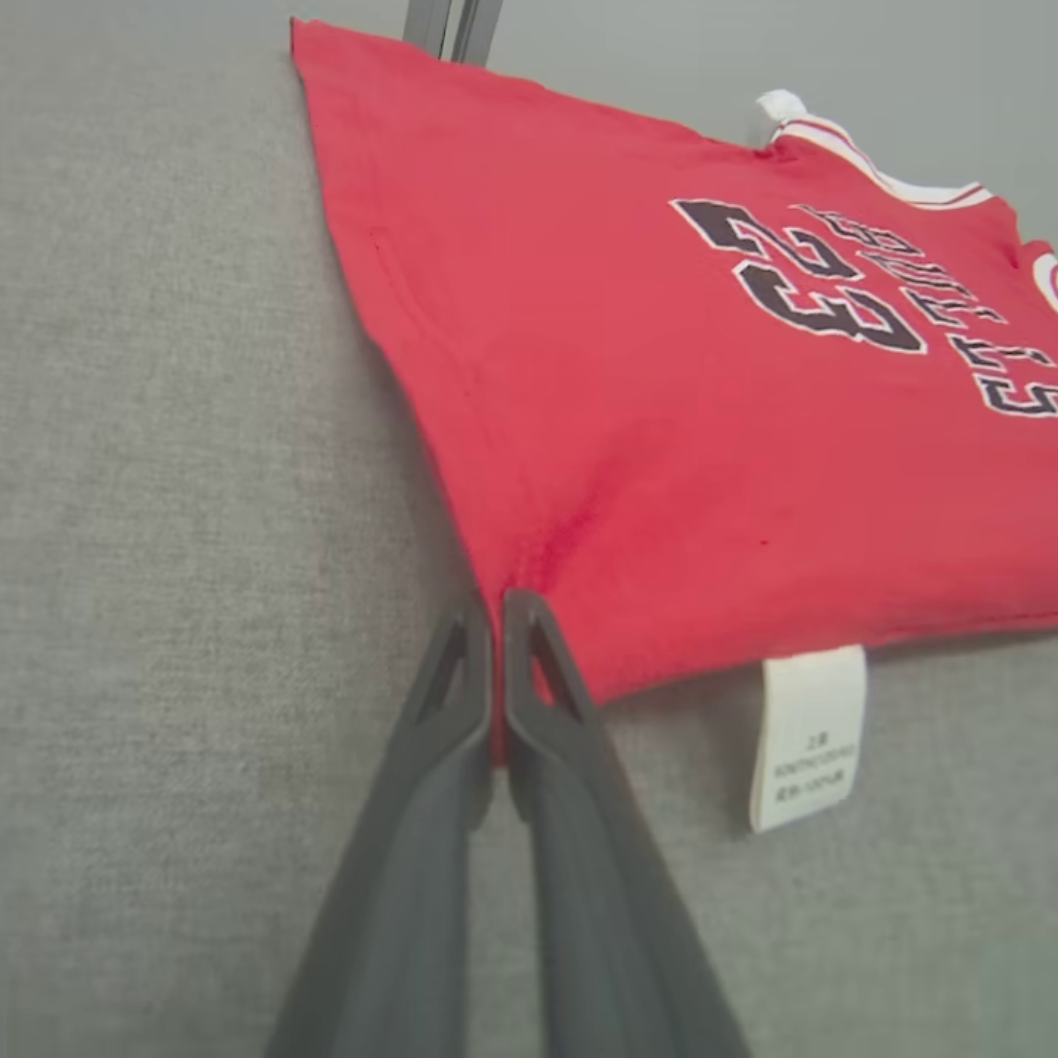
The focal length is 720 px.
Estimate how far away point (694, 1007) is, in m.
0.054
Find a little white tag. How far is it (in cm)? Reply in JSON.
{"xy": [808, 735], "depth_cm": 12.6}
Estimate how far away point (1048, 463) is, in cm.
22.0
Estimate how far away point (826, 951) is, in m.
0.130
